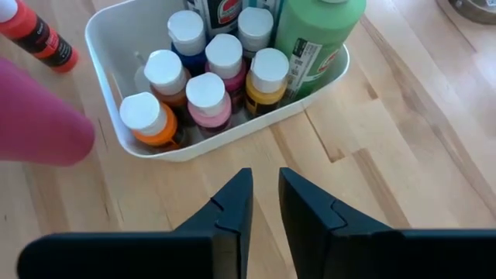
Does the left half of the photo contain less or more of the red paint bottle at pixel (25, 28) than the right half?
More
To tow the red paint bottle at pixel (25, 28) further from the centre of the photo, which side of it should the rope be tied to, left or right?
Left
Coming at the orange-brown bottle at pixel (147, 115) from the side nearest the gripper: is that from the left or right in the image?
Right
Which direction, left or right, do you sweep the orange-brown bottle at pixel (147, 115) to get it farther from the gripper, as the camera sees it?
Left
